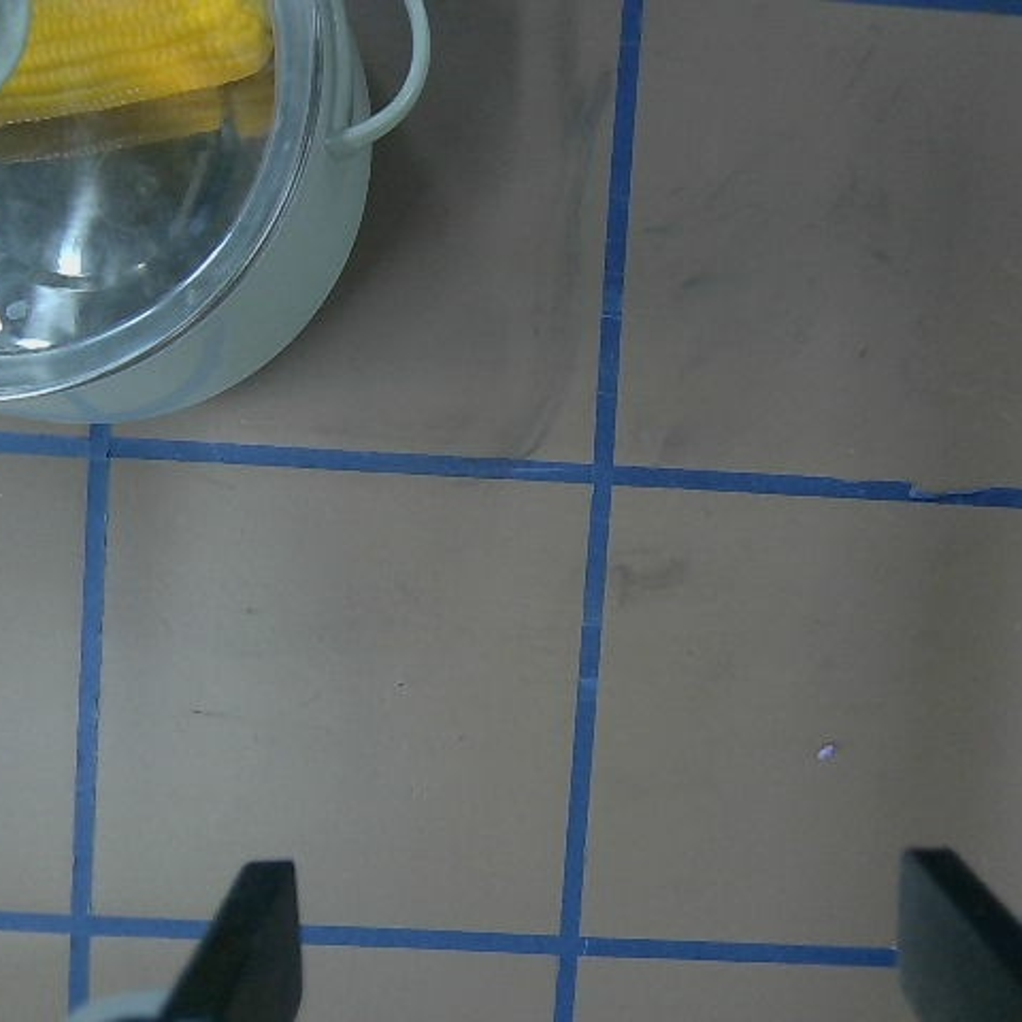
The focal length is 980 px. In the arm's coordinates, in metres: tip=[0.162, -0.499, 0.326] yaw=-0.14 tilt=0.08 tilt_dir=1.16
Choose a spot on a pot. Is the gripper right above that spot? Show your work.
Pot: pixel (94, 267)
Going straight down, the gripper lands at: (531, 622)
Error right in the picture ≈ -0.188 m
Error up in the picture ≈ 0.163 m
Picture right, in the arm's axes = (cos(yaw), sin(yaw)) = (cos(-0.14), sin(-0.14)) = (0.990, -0.140)
Picture up, in the arm's axes = (-sin(yaw), cos(yaw)) = (0.140, 0.990)
Move = error right × picture right + error up × picture up = -0.188 × (0.990, -0.140) + 0.163 × (0.140, 0.990) = (-0.163, 0.188) m
New position = tip + move = (0.162, -0.499) + (-0.163, 0.188) = (-0.001, -0.311) m
Distance to move = √((-0.163)² + 0.188²) = 0.249 m
Lined up (within 0.02 m)? 0.249 ≥ 0.02, so no
